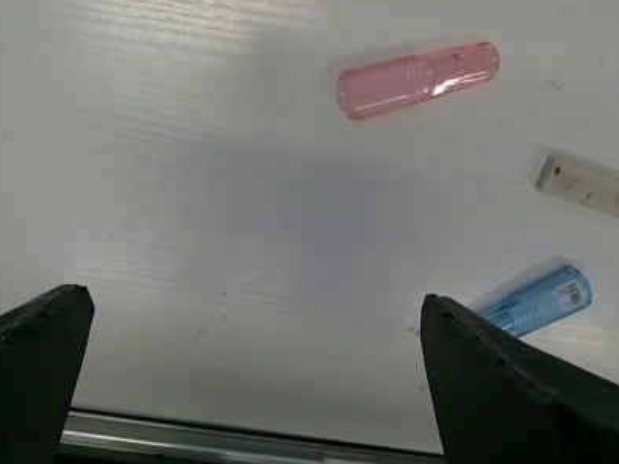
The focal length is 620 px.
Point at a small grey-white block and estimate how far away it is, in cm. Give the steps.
Pixel: (577, 182)
Edge pixels: (582, 206), (595, 166)
Span in the image = sqrt((595 - 582)**2 + (206 - 166)**2) = 42 px
Real span ~ 2.3 cm
Depth = focal length * real span / span in the image = 620 * 2.3 / 42 = 34.0 cm
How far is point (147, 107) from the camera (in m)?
0.328
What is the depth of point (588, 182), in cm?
33.7
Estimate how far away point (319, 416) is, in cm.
38.8
